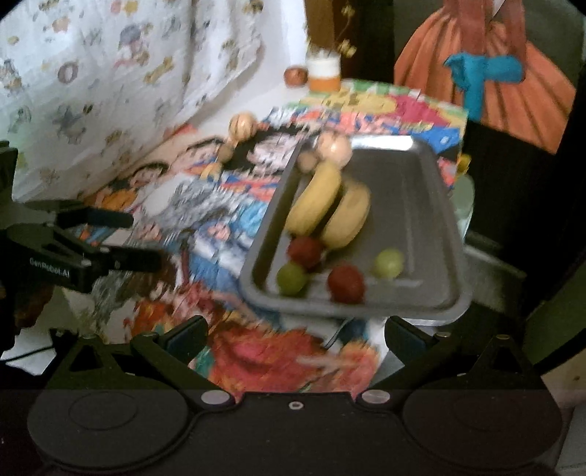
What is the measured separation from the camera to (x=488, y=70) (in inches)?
20.11

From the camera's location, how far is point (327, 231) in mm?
251

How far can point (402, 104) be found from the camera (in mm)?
504

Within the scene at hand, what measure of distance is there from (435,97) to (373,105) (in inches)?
15.02

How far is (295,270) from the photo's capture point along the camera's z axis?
23.2cm

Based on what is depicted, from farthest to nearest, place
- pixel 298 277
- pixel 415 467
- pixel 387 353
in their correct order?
pixel 298 277 → pixel 387 353 → pixel 415 467

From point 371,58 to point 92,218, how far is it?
0.909 m

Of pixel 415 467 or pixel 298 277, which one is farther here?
pixel 298 277

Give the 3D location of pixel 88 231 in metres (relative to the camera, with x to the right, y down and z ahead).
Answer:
(-0.323, -0.035, 0.335)

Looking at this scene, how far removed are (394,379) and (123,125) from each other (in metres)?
0.505

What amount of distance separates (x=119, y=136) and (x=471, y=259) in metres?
1.217

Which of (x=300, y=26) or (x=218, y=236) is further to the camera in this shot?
(x=300, y=26)

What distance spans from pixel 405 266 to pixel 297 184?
17.7cm

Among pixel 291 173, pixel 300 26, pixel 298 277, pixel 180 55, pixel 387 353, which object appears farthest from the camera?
pixel 300 26

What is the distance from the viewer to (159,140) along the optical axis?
44.6 centimetres

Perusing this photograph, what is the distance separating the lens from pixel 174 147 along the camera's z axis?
0.469m

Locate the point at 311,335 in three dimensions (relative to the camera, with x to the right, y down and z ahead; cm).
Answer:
(1.2, 6.6, 21.4)

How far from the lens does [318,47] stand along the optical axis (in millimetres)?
561

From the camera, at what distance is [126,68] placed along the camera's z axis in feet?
1.009

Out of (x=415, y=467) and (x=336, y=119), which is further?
(x=336, y=119)

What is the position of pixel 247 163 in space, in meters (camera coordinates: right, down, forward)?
(-0.075, -0.138, 0.398)

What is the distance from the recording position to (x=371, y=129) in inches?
16.19

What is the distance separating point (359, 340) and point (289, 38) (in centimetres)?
78.6
